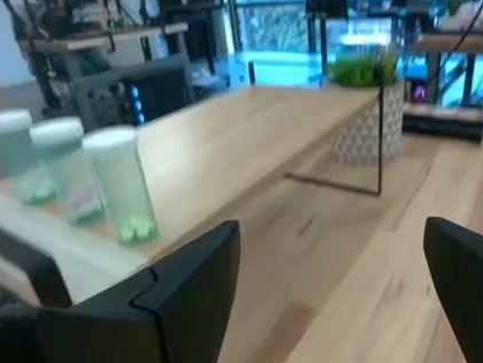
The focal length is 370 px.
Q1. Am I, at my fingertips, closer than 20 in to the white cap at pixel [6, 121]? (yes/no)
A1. yes

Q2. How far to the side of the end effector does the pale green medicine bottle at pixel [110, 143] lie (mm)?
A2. left 106 mm

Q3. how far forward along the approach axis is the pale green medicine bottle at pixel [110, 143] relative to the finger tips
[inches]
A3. 3.4 in

